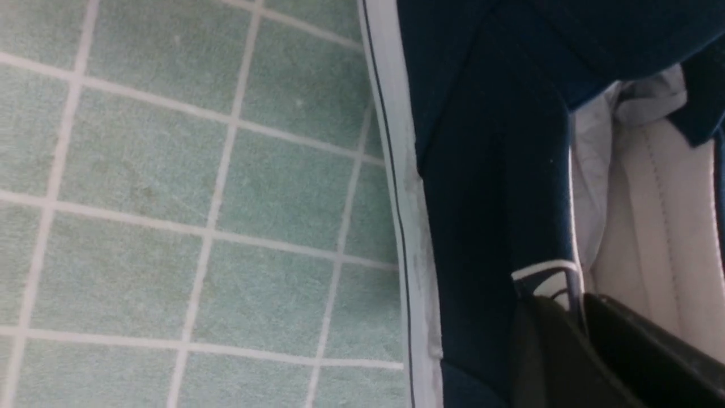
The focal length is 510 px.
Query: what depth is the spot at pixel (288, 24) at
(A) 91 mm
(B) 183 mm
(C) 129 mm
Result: (B)
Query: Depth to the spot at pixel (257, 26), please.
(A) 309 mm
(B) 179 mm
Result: (B)
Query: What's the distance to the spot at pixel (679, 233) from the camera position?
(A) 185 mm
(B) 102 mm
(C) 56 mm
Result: (A)
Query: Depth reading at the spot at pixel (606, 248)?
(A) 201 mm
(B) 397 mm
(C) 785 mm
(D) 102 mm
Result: (A)
